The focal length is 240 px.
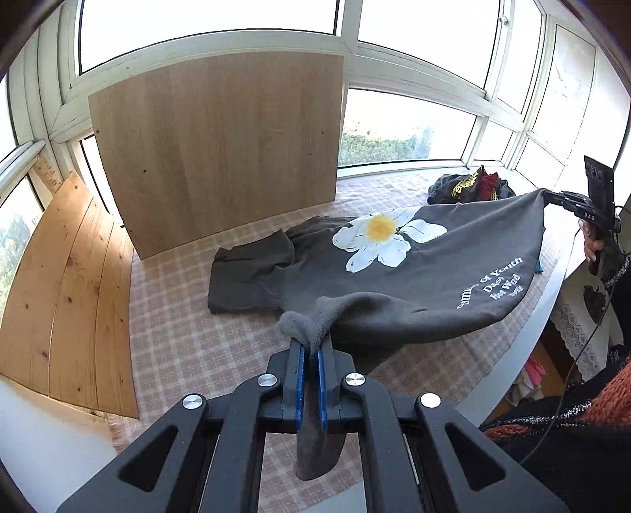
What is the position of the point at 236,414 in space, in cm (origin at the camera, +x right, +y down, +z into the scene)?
(-2.3, 4.4, 6.1)

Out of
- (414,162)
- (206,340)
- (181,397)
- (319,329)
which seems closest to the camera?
(319,329)

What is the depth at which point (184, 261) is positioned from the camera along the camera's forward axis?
1.657ft

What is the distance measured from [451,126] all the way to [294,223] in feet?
3.056

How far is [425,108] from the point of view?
2.428ft

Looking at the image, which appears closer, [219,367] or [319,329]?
[319,329]

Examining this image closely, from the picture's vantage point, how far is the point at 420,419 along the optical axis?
59 mm

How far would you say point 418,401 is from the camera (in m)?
0.066

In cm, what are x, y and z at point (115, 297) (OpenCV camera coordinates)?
(-42.0, 6.4, 39.0)

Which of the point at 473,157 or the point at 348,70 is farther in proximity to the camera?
the point at 473,157

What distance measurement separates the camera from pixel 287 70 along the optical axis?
392 millimetres

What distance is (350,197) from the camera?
0.752m

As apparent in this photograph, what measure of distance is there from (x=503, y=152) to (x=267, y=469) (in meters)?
2.186

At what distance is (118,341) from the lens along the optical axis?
343 millimetres

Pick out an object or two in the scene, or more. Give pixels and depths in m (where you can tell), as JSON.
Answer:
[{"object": "wooden board", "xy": [221, 150], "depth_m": 0.456}, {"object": "sleeve", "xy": [252, 268], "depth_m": 0.491}, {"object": "plank panel", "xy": [67, 296]}, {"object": "grey sweatshirt", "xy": [414, 284]}]

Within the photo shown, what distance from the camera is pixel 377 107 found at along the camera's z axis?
2.198 ft

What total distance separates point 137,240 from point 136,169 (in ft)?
0.584

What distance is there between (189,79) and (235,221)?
0.373 meters
